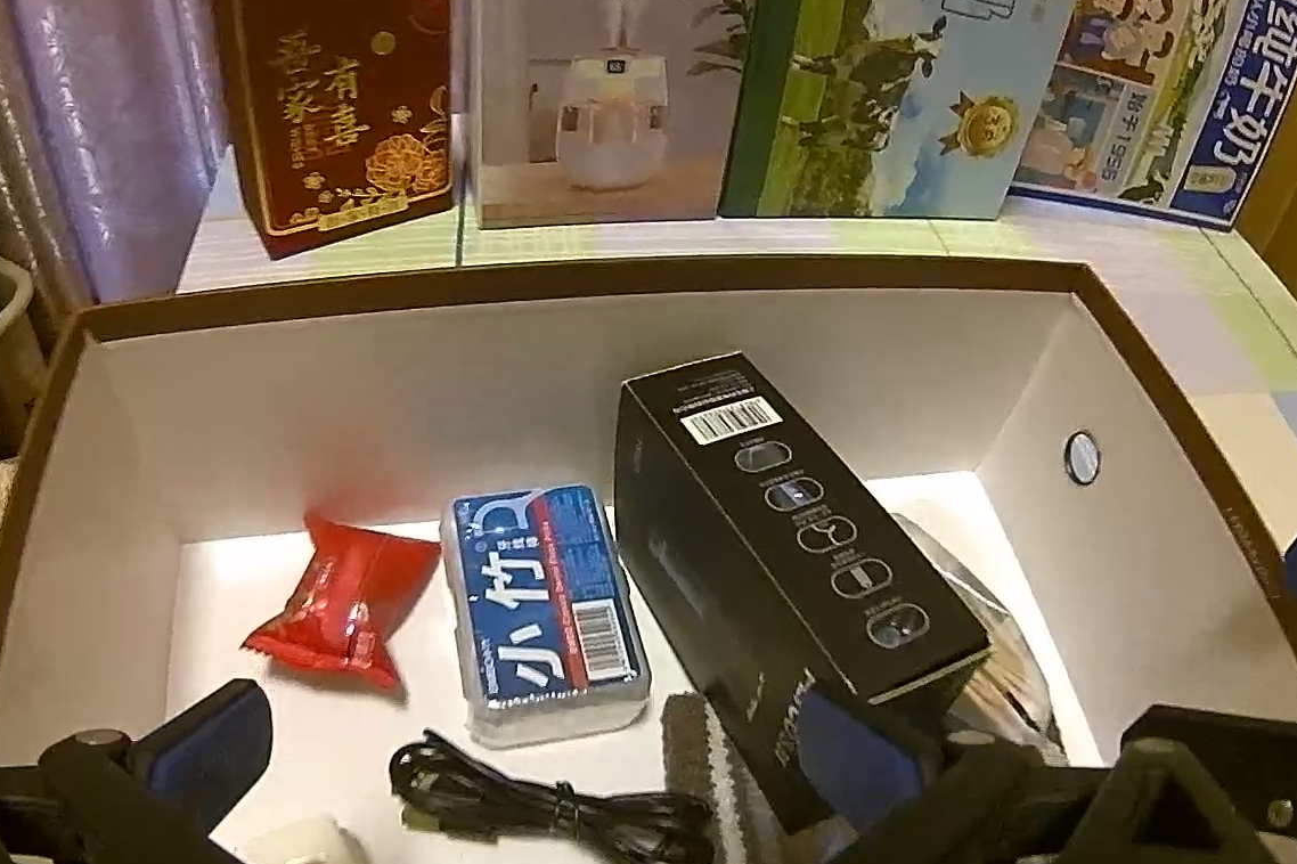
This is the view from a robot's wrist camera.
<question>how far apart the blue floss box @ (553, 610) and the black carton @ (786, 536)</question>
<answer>8.3 centimetres</answer>
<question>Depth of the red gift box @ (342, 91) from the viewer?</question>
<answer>37.2 centimetres</answer>
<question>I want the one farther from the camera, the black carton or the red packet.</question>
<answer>the red packet</answer>
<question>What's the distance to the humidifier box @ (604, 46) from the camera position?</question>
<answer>36.9 centimetres</answer>
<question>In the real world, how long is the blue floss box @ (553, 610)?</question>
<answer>8.6 centimetres</answer>
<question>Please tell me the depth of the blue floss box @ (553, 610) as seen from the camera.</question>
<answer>26.5 centimetres</answer>
